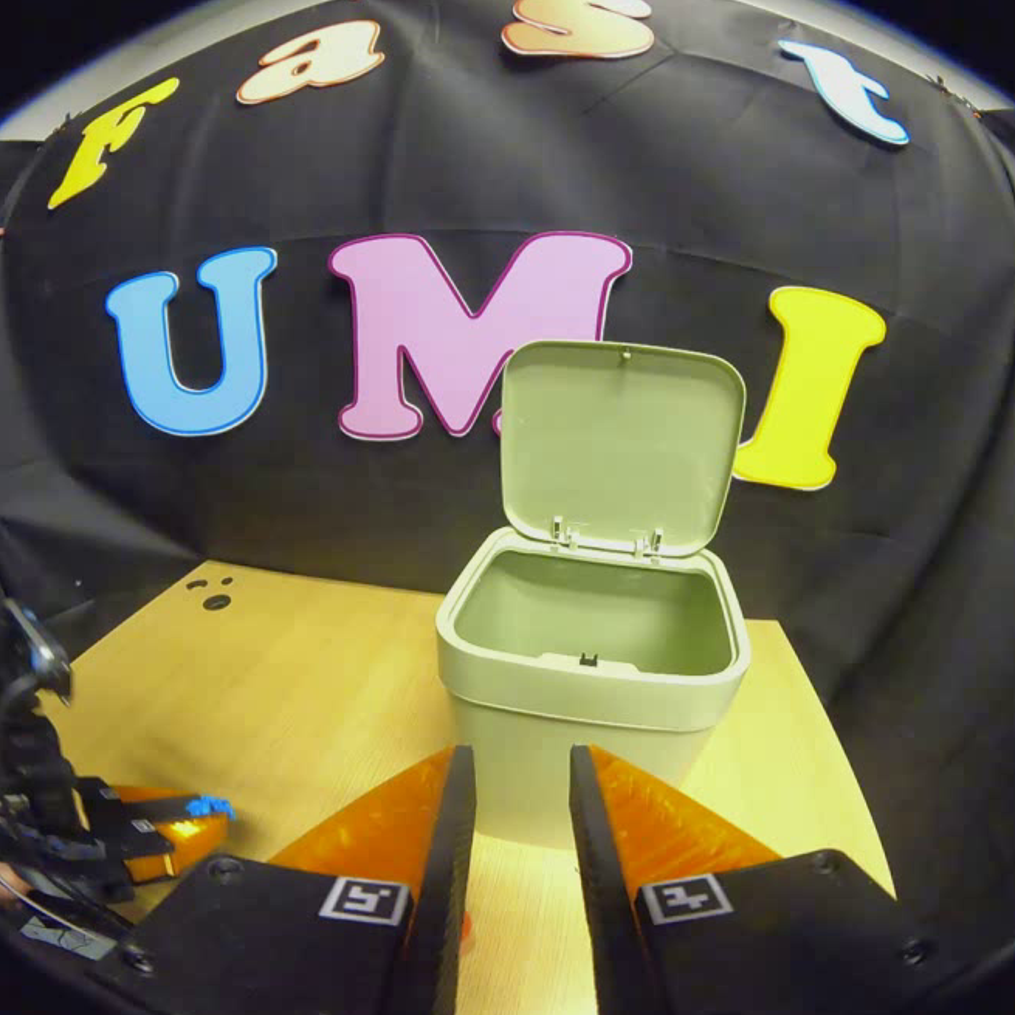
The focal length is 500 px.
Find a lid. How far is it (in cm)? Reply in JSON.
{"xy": [623, 412], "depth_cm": 36.4}
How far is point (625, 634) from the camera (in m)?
0.478
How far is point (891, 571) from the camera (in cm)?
60.7
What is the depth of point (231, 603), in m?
0.737
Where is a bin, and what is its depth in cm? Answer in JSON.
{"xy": [589, 622], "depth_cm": 48.1}
